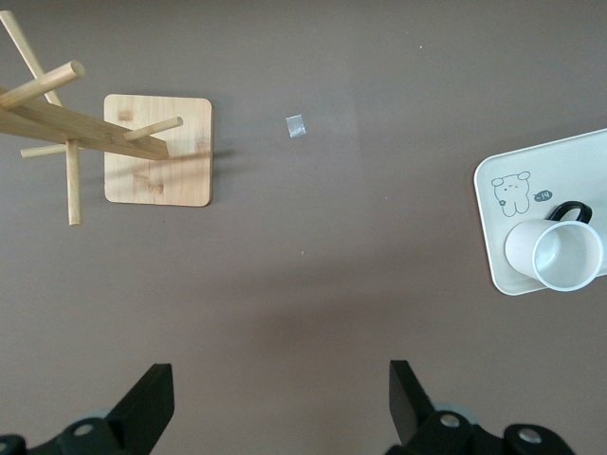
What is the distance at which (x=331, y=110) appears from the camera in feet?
1.79

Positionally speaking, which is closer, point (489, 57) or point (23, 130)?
point (23, 130)

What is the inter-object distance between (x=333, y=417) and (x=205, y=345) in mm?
238

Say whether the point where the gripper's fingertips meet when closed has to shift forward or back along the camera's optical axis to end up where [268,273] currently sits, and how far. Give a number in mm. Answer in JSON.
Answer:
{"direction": "forward", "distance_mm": 407}

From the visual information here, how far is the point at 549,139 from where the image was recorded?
1.800 feet

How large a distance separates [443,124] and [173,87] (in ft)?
1.33

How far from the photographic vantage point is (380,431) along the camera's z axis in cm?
59.5

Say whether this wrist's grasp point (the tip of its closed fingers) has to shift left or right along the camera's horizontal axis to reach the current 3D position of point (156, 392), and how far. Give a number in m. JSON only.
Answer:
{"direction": "left", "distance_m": 0.045}

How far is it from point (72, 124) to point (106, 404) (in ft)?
1.56

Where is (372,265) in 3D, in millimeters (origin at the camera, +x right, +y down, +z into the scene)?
(102, 53, 569)

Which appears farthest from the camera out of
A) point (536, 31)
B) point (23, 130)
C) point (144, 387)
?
point (536, 31)

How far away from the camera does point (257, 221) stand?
1.848ft

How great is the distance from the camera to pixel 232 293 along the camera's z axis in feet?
1.89

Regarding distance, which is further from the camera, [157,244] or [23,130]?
[157,244]

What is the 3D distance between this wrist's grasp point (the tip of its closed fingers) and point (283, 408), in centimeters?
48.4

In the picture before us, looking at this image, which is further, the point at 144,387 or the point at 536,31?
the point at 536,31

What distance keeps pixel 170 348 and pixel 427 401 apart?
1.802ft

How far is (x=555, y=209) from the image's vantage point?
1.836ft

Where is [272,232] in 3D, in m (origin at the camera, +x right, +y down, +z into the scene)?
(-0.052, 0.002, 0.565)

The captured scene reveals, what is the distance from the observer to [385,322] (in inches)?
22.73

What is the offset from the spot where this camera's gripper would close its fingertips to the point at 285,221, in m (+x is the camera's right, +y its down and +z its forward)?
(-0.021, -0.078, 0.399)

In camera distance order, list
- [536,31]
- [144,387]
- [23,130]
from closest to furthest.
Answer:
[144,387] < [23,130] < [536,31]

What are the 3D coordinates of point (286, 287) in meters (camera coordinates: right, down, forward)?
(-0.030, 0.087, 0.573)

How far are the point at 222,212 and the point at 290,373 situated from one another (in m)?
0.28

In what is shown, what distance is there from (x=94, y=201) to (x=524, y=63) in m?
0.68

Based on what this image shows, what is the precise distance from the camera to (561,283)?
0.52m

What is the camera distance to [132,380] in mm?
589
